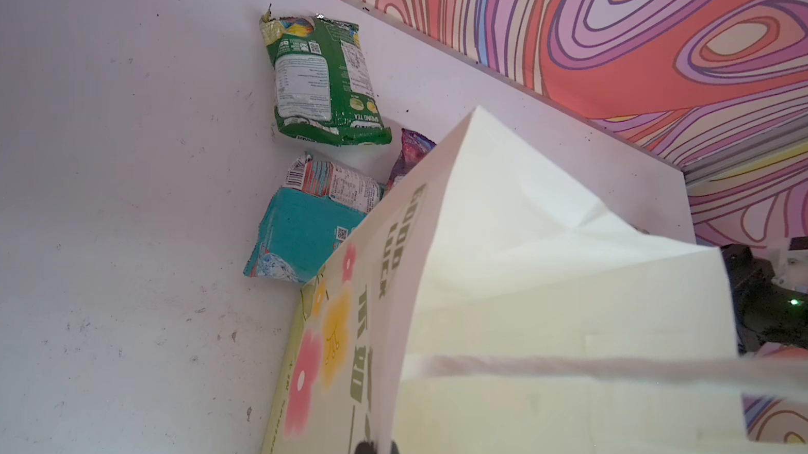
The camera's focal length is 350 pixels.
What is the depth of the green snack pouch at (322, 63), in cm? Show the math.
Actual size ≈ 13.8 cm
Edge pixels: (315, 16), (336, 145)
Size in the image = sqrt((336 - 315)^2 + (145 - 16)^2) = 131 px
Distance from the camera = focal length * actual size / size in the image = 350 * 13.8 / 131 = 36.9 cm
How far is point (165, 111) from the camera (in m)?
0.326
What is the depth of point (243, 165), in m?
0.343
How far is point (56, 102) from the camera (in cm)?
29.2
